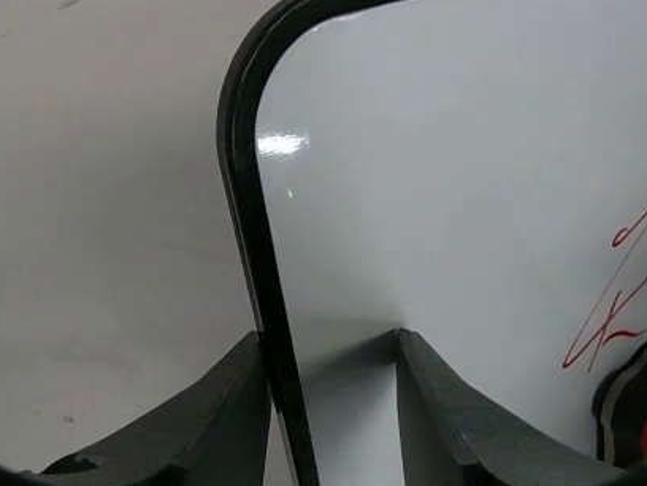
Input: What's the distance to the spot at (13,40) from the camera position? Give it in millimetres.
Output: The distance between the lens and the spot at (13,40) is 273 millimetres.
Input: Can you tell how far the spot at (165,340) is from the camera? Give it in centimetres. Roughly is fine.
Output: The z-distance from the camera to the spot at (165,340) is 27 centimetres.
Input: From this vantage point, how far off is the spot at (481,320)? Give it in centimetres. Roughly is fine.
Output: The z-distance from the camera to the spot at (481,320) is 17 centimetres.
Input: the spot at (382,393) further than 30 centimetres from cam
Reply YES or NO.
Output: NO
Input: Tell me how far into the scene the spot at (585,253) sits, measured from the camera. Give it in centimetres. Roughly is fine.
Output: The distance between the lens and the spot at (585,253) is 18 centimetres.
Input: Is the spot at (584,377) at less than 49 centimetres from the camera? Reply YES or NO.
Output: YES
